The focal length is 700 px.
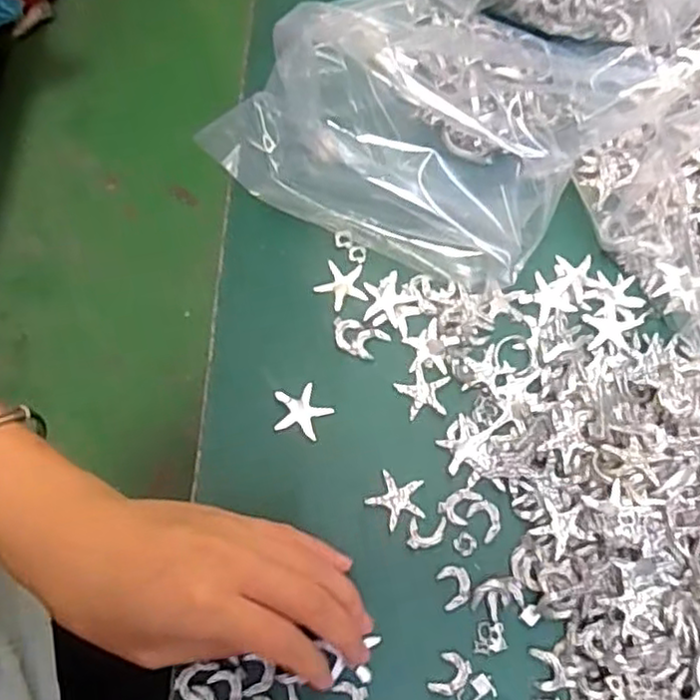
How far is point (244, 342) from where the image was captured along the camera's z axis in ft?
1.195

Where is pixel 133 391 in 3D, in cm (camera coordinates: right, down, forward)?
(-36.1, 6.9, 116.1)

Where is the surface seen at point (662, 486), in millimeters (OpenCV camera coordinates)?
(142, 62, 316)

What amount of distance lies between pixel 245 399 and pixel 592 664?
203 mm

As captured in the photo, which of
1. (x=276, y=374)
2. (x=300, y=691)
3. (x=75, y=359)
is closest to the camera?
(x=300, y=691)

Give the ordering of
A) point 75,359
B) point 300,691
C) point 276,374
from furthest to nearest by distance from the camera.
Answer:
point 75,359 > point 276,374 > point 300,691

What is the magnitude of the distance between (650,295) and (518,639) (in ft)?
0.616

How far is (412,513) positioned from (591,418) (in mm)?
97

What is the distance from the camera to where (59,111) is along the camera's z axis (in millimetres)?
1201

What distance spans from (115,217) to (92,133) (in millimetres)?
153

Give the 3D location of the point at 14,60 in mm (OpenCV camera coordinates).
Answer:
(-602, -519, 1250)

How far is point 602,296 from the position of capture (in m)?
0.369

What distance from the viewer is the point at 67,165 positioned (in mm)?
1194

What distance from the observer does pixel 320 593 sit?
292 mm

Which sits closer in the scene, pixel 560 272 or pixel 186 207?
pixel 560 272

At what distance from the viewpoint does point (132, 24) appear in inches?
49.65

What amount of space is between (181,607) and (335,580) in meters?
0.072

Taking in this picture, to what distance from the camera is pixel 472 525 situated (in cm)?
33.6

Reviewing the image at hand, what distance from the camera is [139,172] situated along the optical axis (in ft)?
3.921

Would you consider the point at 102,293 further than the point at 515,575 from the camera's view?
Yes

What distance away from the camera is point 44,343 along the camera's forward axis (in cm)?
115.7

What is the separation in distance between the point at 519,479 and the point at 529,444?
1.8 cm

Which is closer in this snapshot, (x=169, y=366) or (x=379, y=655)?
(x=379, y=655)
